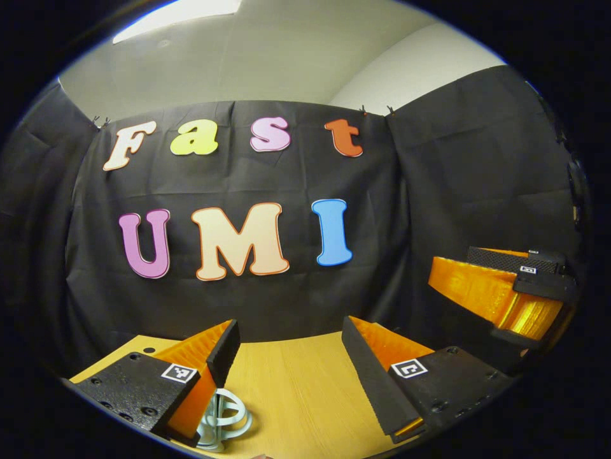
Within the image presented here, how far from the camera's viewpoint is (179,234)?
2.138 feet

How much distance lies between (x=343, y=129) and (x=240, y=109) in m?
0.47

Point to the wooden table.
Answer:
[298,396]

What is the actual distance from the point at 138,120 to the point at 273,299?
111.3 centimetres

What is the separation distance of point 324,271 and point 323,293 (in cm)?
10.9

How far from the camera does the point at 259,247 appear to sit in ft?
2.37

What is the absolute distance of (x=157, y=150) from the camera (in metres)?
0.61

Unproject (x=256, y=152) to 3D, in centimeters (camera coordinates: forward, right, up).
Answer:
(71.8, -18.3, 34.1)

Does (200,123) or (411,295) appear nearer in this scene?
(200,123)

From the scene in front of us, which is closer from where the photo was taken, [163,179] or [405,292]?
[163,179]

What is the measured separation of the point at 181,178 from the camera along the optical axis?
649 mm

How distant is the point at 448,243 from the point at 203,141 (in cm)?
111.7

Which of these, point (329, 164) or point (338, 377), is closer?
point (338, 377)

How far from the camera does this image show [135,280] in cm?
59.9

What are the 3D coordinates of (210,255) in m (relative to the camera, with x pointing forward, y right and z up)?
(0.678, -0.343, -0.107)

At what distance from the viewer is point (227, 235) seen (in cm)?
69.2

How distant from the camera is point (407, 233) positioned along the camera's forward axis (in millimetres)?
911

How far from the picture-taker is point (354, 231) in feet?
2.71
